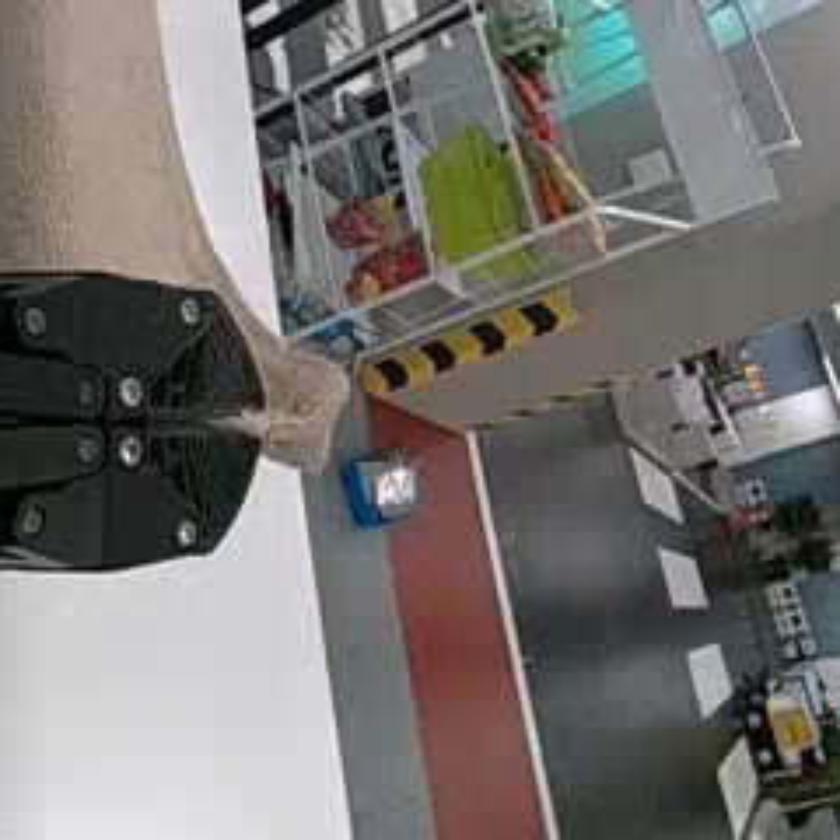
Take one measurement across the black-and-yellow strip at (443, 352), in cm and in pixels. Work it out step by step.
Physical size ~ 80.0 cm
Edges: (362, 383), (569, 306)
Size in the image = sqrt((569 - 362)**2 + (383 - 306)**2) = 221 px
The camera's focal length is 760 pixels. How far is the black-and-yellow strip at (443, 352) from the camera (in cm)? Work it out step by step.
Distance = focal length * physical size / size in the image = 760 * 80.0 / 221 = 275.1 cm
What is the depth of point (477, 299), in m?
1.989
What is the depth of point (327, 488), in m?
2.312
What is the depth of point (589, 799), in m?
3.454
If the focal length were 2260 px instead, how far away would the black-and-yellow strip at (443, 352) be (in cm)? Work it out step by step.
Distance = focal length * physical size / size in the image = 2260 * 80.0 / 221 = 818.1 cm
